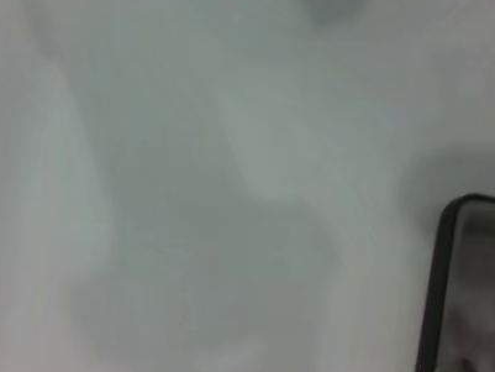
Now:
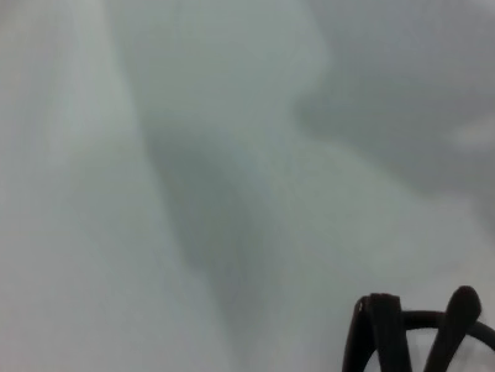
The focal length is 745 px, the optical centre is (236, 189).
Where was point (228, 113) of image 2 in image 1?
out of view
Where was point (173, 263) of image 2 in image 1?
out of view
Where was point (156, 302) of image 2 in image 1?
out of view
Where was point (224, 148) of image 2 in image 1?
out of view
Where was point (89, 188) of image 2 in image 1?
out of view
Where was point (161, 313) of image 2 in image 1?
out of view
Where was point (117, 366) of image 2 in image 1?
out of view
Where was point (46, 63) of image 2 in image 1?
out of view
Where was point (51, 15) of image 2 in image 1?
out of view
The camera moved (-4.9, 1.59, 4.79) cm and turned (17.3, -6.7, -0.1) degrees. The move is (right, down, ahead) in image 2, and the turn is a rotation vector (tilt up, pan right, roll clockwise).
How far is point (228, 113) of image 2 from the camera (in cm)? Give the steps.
Same point in image 1: out of view, so can't triangulate
Depth by eye ≈ 23.4 cm
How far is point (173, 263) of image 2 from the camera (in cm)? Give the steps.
Same point in image 1: out of view, so can't triangulate
Depth by eye ≈ 21.4 cm
